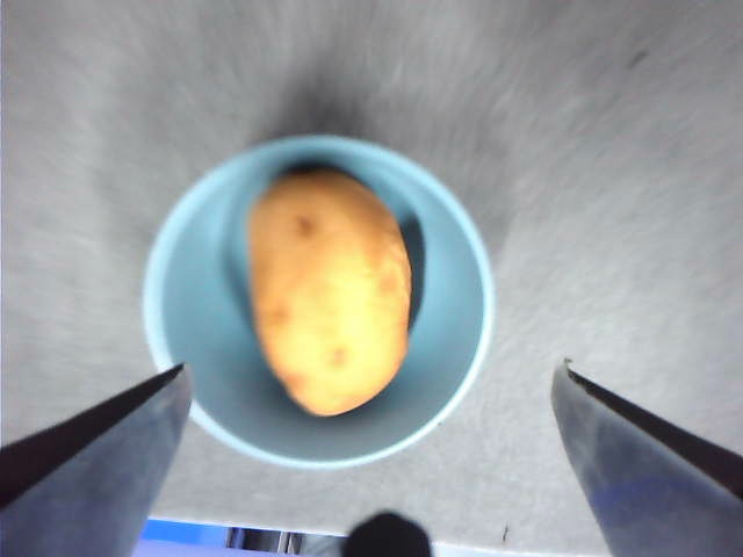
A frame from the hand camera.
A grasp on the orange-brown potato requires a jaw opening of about 0.059 meters.
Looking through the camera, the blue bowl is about 0.208 meters away.
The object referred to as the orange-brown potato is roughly 0.093 meters long.
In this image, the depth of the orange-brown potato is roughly 0.180 meters.
